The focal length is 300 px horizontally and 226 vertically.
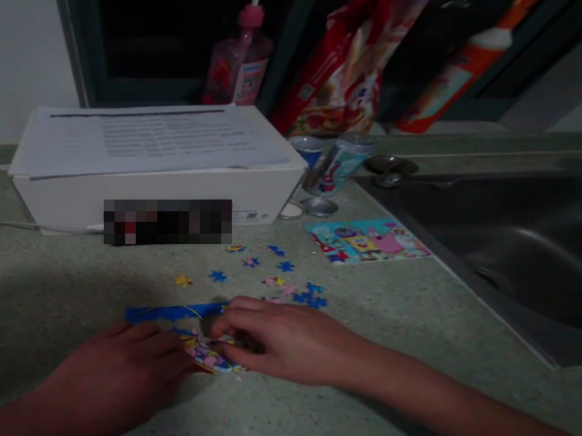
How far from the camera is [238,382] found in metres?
0.263

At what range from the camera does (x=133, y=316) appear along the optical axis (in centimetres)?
27.8

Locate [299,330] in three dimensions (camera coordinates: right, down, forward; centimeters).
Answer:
(1.1, 11.9, 25.0)

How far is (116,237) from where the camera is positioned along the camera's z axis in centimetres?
34.4

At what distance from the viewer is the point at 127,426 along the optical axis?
16.2cm

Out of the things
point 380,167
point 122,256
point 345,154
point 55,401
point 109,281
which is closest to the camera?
point 55,401

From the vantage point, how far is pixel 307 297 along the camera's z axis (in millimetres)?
387

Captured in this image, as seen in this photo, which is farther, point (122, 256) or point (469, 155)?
point (469, 155)

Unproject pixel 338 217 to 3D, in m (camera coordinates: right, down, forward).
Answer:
(0.069, 0.002, 0.557)

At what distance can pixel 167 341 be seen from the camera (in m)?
0.216

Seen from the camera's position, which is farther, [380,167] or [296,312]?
[380,167]

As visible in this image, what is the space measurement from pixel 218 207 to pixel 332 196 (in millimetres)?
245

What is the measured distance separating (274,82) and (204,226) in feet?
1.520

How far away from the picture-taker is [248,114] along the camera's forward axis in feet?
1.694

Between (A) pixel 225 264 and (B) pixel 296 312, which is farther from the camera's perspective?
(A) pixel 225 264

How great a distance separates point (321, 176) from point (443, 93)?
0.306 meters

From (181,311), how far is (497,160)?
31.67 inches

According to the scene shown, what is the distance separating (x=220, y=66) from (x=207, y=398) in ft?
1.928

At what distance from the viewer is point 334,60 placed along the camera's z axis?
1.936 ft

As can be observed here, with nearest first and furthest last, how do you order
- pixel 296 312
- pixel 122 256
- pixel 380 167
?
pixel 296 312, pixel 122 256, pixel 380 167

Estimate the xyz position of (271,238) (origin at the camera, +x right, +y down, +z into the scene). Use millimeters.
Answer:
(-26, 38, 465)

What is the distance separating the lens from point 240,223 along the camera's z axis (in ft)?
1.523

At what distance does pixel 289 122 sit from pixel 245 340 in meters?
0.535
